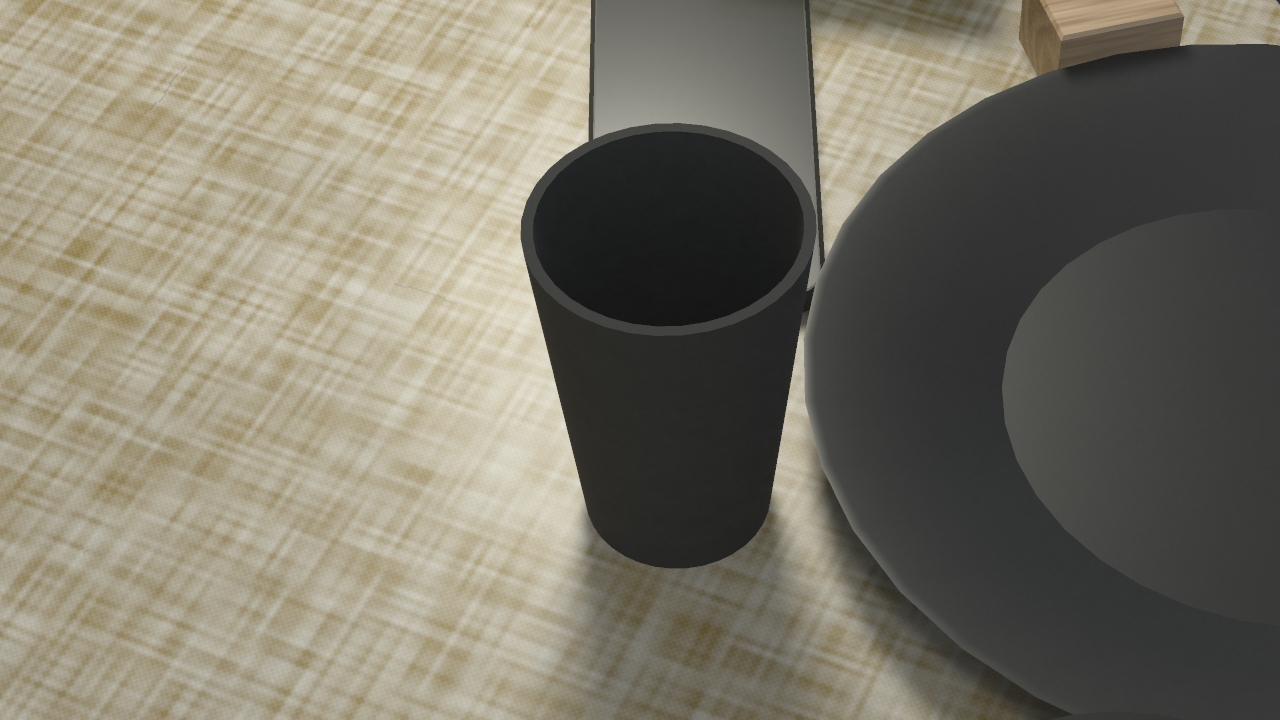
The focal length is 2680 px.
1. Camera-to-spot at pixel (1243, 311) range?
30.0 inches
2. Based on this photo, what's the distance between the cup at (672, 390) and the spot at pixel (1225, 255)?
8.3 inches
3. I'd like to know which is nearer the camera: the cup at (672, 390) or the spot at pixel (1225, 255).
the cup at (672, 390)
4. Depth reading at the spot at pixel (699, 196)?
27.0 inches
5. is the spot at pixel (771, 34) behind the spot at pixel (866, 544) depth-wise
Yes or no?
yes
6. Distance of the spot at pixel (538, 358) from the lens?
30.1 inches
